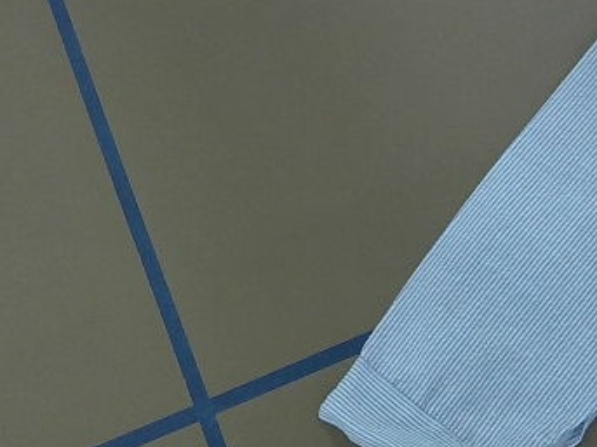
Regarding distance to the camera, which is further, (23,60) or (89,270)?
(23,60)

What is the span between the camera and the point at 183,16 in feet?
1.80

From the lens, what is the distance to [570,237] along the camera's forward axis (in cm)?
47.2

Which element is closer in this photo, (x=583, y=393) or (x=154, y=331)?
(x=583, y=393)

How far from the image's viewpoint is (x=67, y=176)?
0.53m

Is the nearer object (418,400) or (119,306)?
(418,400)

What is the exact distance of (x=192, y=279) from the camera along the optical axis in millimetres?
499

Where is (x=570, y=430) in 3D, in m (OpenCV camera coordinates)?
(0.152, 0.116, 0.444)

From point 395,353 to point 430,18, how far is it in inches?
8.54

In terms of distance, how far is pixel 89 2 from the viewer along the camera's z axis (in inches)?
22.05

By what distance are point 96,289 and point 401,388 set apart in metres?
0.20

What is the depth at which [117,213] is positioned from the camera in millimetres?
517

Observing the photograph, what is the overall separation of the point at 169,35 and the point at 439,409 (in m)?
0.30

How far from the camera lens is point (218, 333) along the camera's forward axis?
48.8 cm

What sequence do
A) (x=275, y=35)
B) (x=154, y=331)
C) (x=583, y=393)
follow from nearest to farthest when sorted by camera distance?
(x=583, y=393), (x=154, y=331), (x=275, y=35)

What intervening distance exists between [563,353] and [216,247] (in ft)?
0.71

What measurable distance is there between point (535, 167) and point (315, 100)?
143mm

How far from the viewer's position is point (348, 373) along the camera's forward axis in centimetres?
46.7

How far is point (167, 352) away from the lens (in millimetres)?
489

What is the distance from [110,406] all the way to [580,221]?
300 mm

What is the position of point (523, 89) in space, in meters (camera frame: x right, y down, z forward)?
(0.140, -0.083, 0.504)

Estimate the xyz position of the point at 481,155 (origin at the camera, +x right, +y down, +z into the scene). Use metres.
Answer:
(0.112, -0.042, 0.496)

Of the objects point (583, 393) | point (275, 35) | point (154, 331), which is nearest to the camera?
point (583, 393)
